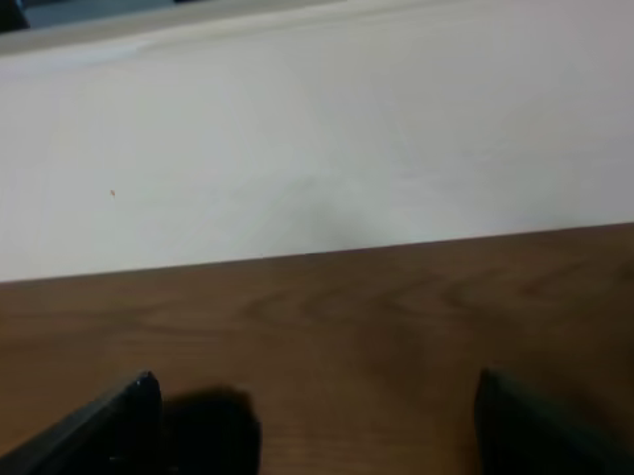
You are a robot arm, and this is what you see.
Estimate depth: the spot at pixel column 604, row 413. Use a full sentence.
Seen from the camera, the spot at pixel column 604, row 413 lies at a depth of 18.8 in.

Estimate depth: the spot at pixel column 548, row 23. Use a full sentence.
Seen from the camera, the spot at pixel column 548, row 23 lies at a depth of 17.6 in.

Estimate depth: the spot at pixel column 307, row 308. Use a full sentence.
Seen from the camera, the spot at pixel column 307, row 308 lies at a depth of 24.7 in.

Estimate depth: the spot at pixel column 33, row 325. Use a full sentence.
Seen from the camera, the spot at pixel column 33, row 325 lies at a depth of 26.4 in.

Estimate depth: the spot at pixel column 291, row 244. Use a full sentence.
Seen from the camera, the spot at pixel column 291, row 244 lies at a depth of 26.8 in.

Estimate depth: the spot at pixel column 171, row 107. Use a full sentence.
Seen from the camera, the spot at pixel column 171, row 107 lies at a depth of 20.0 in.

